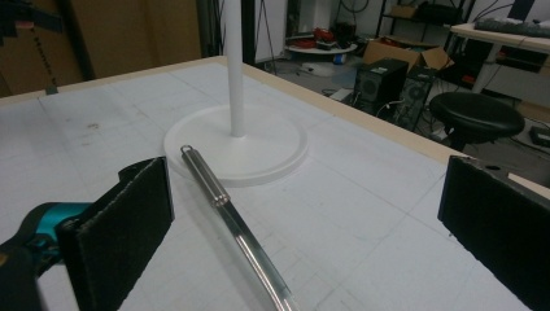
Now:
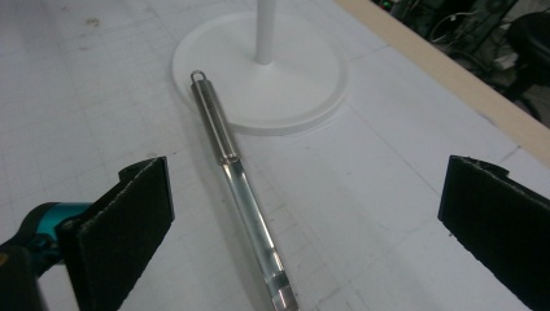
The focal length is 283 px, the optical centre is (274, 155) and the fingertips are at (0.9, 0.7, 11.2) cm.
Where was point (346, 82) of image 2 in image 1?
[306, 141]
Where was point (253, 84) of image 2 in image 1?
[232, 151]
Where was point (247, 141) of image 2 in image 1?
[233, 192]
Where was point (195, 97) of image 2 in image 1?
[185, 163]
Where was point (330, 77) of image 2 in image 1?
[293, 139]
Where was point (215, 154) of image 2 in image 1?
[208, 199]
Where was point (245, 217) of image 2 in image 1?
[242, 243]
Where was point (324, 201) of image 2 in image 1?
[306, 226]
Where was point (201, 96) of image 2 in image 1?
[191, 160]
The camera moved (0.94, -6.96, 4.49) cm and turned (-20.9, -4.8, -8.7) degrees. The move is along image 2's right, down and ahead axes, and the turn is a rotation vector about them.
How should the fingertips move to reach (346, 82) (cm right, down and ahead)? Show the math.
Match in image 1: (306, 141)
Lens distortion: small
Without the rotation = (306, 141) rotated by (20.9, 4.8, 8.7) degrees = (345, 38)
Disparity in y = 38 - 82 = -44 px
Pixels from centre = 38 - 155 = -117 px
Depth = (focal length * move down - pixels from centre * move ahead) / disparity = (283 * (-6.96) - (-117) * 4.49) / (-44) = (-1969.68 - (-525.33)) / (-44) = -1444.35 / (-44) = 32.8 cm
Right of the camera = (x - centre x) * depth / focal length = (346 - 274) * 32.8 / 283 = 8.3 cm
Down from the camera = (y - centre y) * depth / focal length = (82 - 155) * 32.8 / 283 = -8.5 cm
Offset = (right, down, depth) - fingertips = (8.3, -8.5, 32.8) - (0.9, 0.7, 11.2) = (7.4, -9.2, 21.6) cm
Between the fingers? no
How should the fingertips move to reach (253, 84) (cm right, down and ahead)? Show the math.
Match in image 1: (232, 151)
Lens distortion: small
Without the rotation = (232, 151) rotated by (20.9, 4.8, 8.7) degrees = (263, 38)
Disparity in y = 38 - 84 = -46 px
Pixels from centre = 38 - 155 = -117 px
Depth = (focal length * move down - pixels from centre * move ahead) / disparity = (283 * (-6.96) - (-117) * 4.49) / (-46) = (-1969.68 - (-525.33)) / (-46) = -1444.35 / (-46) = 31.4 cm
Right of the camera = (x - centre x) * depth / focal length = (253 - 274) * 31.4 / 283 = -2.3 cm
Down from the camera = (y - centre y) * depth / focal length = (84 - 155) * 31.4 / 283 = -7.9 cm
Offset = (right, down, depth) - fingertips = (-2.3, -7.9, 31.4) - (0.9, 0.7, 11.2) = (-3.2, -8.6, 20.2) cm
Between the fingers? no
